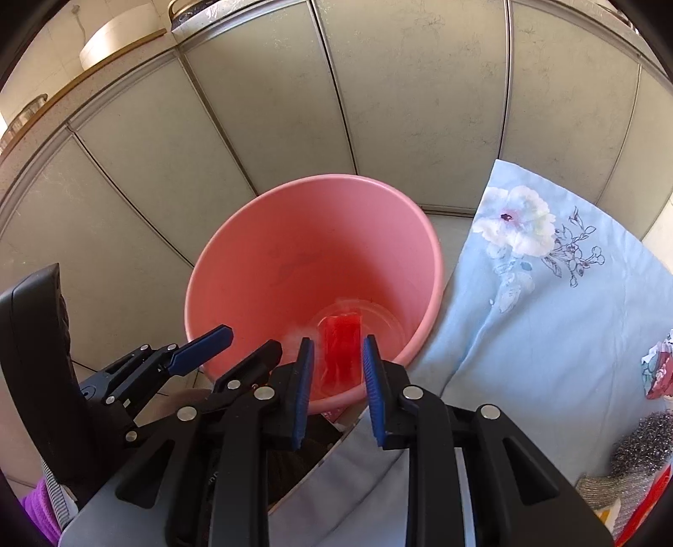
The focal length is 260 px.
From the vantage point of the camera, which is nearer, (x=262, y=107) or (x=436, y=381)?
(x=436, y=381)

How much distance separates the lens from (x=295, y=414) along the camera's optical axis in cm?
7.2

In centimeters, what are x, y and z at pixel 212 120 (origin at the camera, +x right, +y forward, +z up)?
(-36.6, 59.4, 45.8)

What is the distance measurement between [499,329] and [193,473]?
17.9 centimetres

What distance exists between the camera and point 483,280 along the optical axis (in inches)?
6.43

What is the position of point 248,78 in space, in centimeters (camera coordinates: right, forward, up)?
(-22.2, 48.0, 49.7)

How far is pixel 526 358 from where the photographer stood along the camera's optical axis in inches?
5.28

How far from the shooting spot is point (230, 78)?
0.478 m

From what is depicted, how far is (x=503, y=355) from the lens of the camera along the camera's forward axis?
140 millimetres

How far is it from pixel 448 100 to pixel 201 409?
644 mm

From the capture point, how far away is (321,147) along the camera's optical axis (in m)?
0.652

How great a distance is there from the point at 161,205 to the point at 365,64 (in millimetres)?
567

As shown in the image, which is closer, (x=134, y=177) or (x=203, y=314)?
(x=203, y=314)

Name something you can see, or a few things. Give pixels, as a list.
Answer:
- crumpled clear plastic wrap (341, 351)

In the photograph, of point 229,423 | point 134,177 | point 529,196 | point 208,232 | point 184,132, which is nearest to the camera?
point 229,423

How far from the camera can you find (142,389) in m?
0.111

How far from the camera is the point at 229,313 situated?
0.255m
